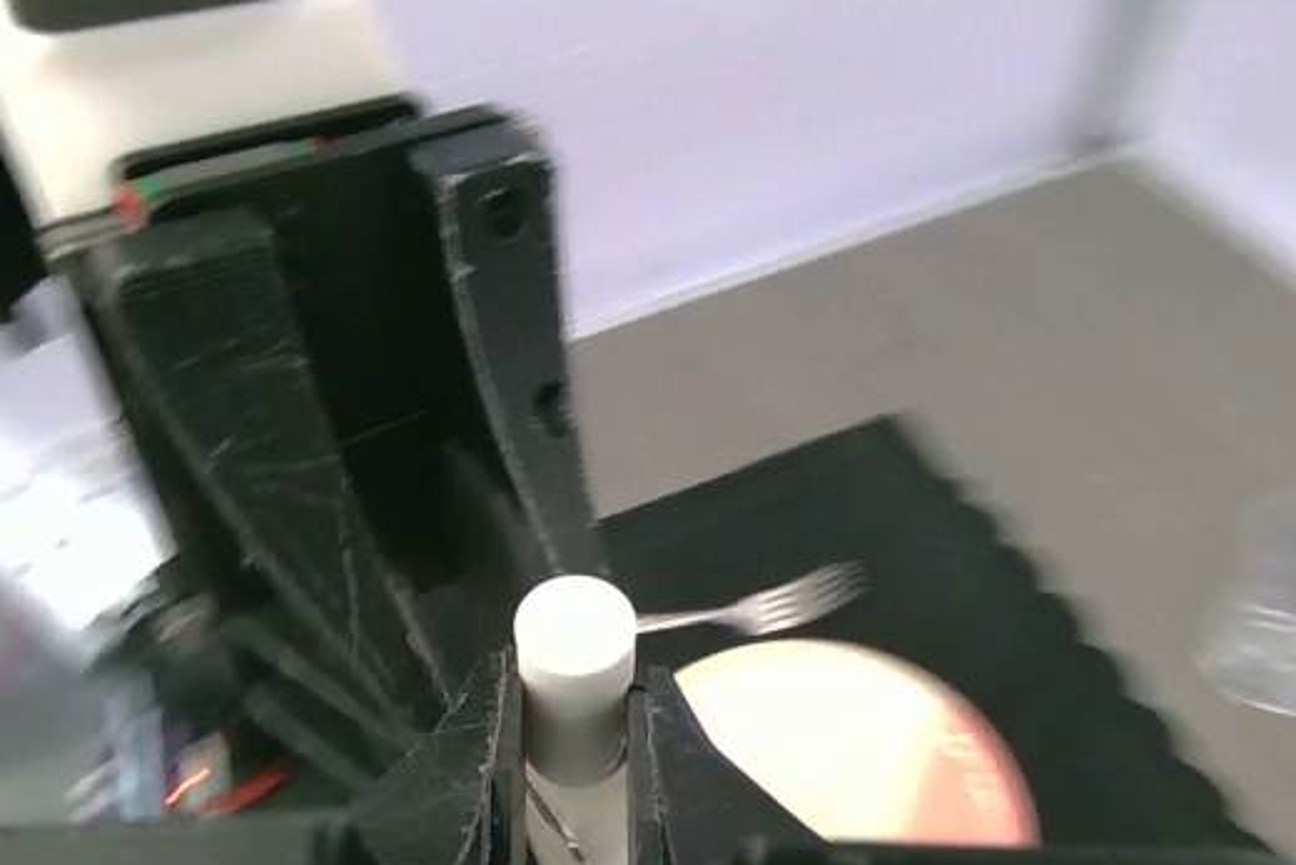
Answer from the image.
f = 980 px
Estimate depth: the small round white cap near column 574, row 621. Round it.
13 centimetres
